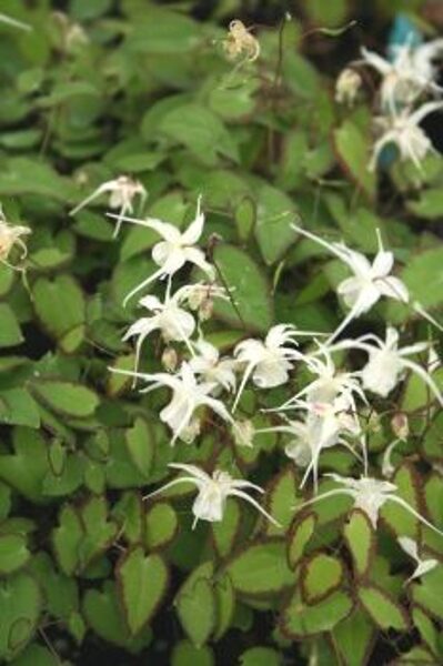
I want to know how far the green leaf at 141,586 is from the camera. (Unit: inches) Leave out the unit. 27.2
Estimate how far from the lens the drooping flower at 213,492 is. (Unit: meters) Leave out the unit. 0.680
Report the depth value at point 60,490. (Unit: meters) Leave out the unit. 0.712
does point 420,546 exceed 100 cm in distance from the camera no
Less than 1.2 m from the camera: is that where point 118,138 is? yes
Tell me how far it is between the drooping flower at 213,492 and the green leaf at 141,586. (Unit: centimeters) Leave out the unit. 4.1
